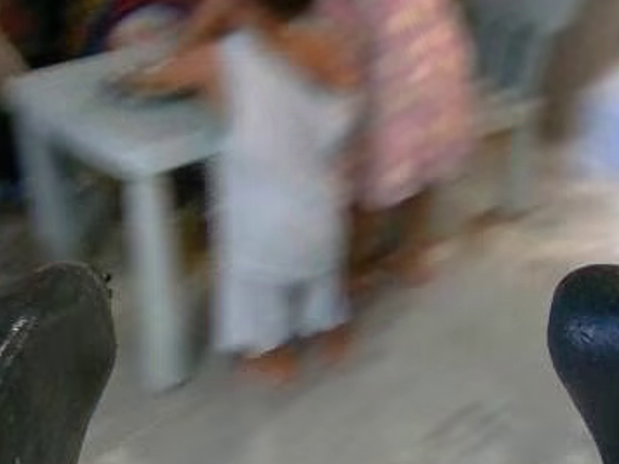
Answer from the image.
<question>Camera-wise, point <602, 143> or point <275, 37>, which is closer?</question>
<answer>Point <602, 143></answer>
<question>In this image, is point <89, 371> over 18 cm away from the camera? Write 1 for yes and 0 for no.</question>
<answer>0</answer>
<question>Tell me the distance between the camera and point <51, 369>.</question>
<answer>Roughly 7.9 cm</answer>
<question>Depth estimate for point <305, 146>, please.</question>
<answer>Roughly 101.2 cm</answer>
